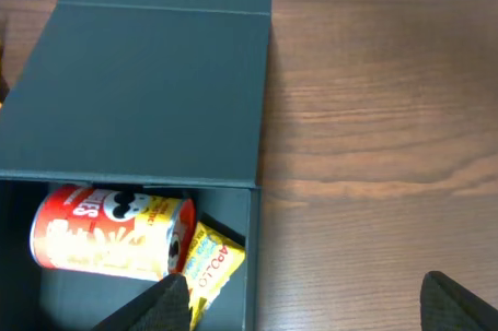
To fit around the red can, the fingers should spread 6.3 cm.
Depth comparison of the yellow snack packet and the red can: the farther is the yellow snack packet.
